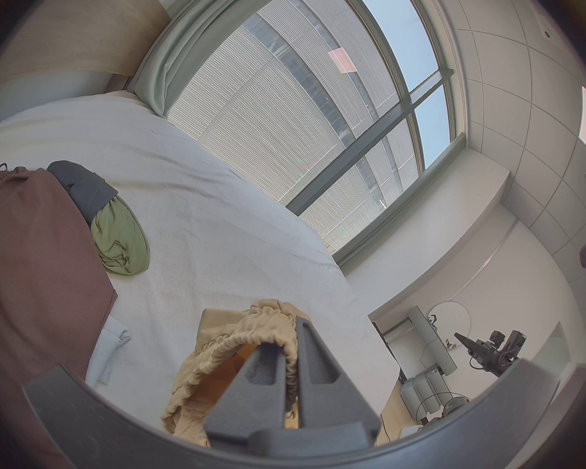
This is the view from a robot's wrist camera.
The camera sees pixel (287,252) at a depth of 78.8 cm.
Pixel (380,253) is at a depth of 198.5 cm.
Between pixel (206,99) and pixel (287,252), the distance is 108.2 cm.
